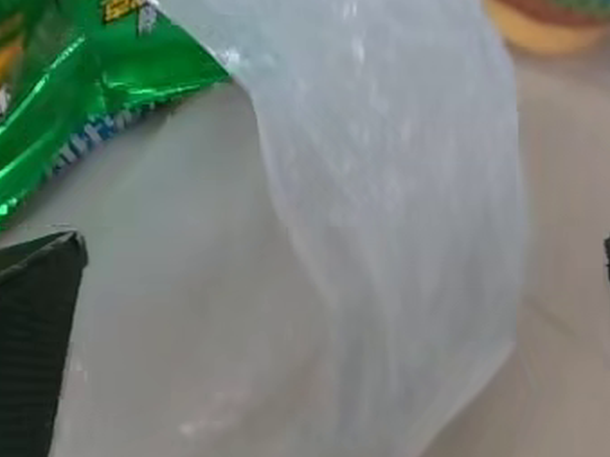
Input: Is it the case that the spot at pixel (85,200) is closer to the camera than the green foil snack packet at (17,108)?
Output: no
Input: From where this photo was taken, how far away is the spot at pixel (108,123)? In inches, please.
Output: Approximately 8.7 in.
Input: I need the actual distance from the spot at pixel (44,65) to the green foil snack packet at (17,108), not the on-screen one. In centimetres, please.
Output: About 1.5 cm apart.
